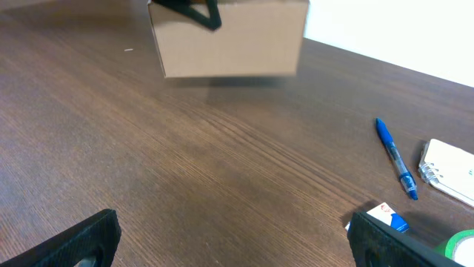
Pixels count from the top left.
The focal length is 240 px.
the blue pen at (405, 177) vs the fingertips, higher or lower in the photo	Higher
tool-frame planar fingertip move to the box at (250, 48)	Right by 1.9cm; up by 4.1cm
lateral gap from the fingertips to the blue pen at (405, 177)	Right by 20.4cm
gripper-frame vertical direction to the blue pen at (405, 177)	Down
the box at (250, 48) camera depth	31.6cm
